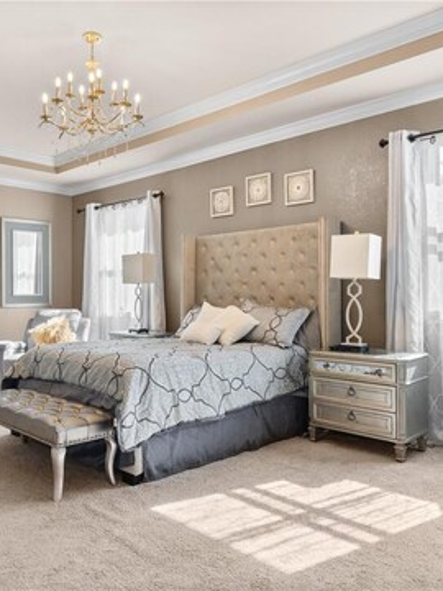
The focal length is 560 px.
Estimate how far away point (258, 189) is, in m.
5.250
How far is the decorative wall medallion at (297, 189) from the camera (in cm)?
488.7
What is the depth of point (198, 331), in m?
4.568
